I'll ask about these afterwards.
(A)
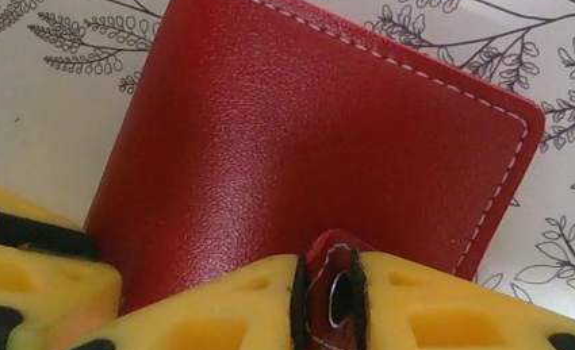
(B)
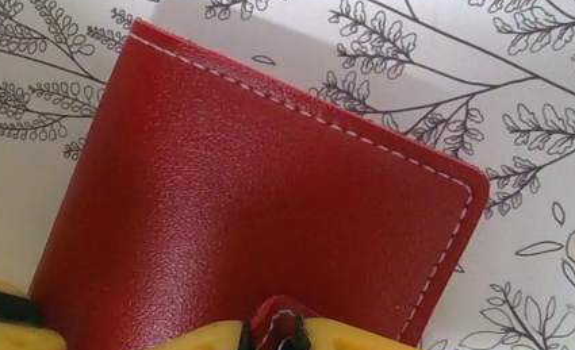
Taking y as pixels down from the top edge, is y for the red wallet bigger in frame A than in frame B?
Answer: No
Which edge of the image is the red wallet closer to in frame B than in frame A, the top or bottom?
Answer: Bottom
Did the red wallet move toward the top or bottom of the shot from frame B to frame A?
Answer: Top
